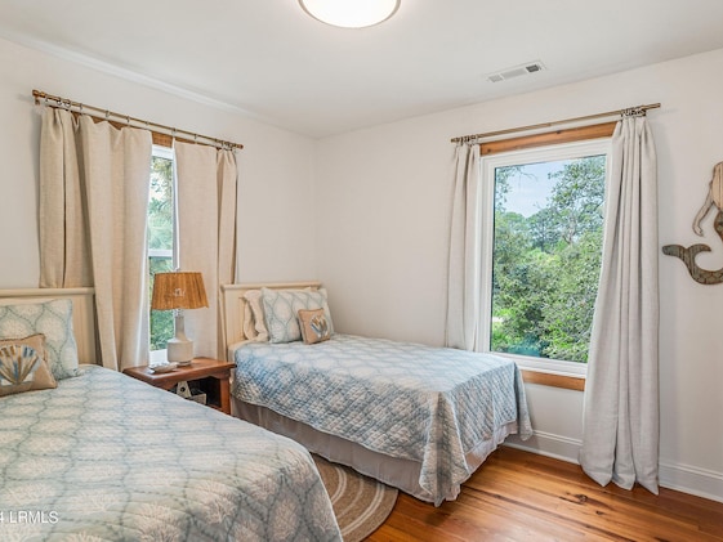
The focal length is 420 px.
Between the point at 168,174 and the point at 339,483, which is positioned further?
the point at 168,174

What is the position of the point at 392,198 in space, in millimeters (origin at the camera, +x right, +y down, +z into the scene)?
(267, -619, 3581)

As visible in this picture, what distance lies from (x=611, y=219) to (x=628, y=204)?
0.12 metres

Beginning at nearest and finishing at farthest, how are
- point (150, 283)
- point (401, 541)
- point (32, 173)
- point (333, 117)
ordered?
1. point (401, 541)
2. point (32, 173)
3. point (150, 283)
4. point (333, 117)

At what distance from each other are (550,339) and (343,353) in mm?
1454

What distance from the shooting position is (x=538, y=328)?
9.69 feet

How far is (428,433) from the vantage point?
207 centimetres

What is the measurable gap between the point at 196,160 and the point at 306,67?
3.57ft

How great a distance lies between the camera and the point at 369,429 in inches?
91.0

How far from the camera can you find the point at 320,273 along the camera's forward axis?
412cm

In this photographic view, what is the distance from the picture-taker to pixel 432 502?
2201 mm

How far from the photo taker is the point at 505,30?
2.13 meters

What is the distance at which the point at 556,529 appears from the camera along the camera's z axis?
2.01 metres

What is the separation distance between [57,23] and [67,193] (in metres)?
0.87

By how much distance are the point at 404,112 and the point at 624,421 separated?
8.62 feet

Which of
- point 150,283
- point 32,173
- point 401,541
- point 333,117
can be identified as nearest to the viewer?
point 401,541

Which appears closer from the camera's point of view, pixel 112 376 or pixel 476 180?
pixel 112 376

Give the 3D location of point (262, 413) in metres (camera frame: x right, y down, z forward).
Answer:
(-0.70, 1.02, 2.99)

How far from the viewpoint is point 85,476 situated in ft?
3.82

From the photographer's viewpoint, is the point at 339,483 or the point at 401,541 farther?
the point at 339,483

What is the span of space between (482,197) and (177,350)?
239 cm

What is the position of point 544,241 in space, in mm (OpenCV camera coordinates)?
(1296, -210, 2929)

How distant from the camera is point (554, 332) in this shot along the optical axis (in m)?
2.88
